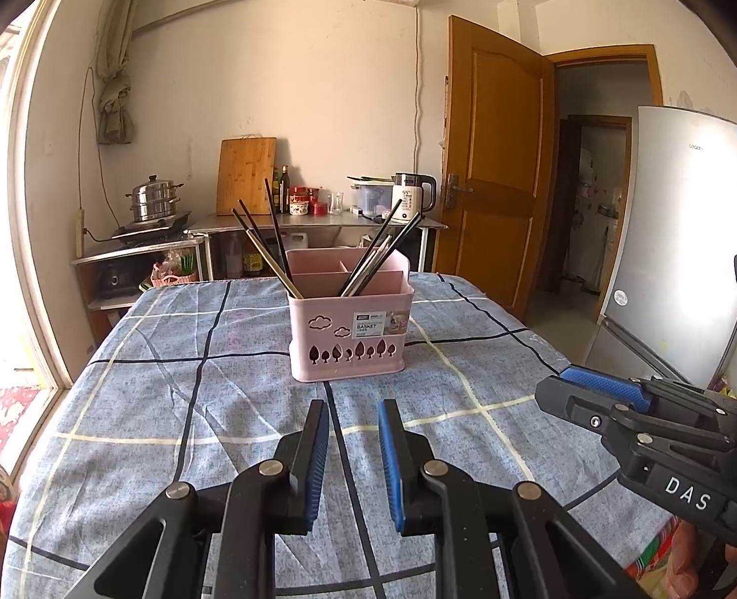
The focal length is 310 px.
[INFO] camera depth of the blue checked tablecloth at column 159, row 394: 11.9 in
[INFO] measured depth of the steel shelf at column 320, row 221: 54.9 in
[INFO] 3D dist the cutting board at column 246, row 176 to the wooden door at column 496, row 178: 53.3 in
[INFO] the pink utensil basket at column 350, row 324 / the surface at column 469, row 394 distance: 6.7 in
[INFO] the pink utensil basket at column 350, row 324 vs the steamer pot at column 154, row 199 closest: The pink utensil basket
